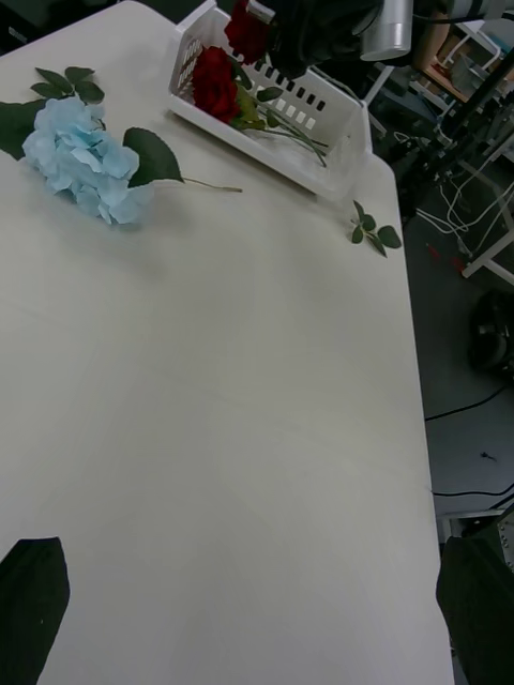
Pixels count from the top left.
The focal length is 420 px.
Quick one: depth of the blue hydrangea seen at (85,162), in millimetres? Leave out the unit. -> 433
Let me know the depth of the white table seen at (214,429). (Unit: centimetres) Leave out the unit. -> 41
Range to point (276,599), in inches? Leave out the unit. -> 14
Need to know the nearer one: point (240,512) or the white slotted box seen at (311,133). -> point (240,512)
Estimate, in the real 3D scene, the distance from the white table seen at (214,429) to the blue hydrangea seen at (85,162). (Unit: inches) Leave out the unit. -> 12
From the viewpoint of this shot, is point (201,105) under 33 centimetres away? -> No.
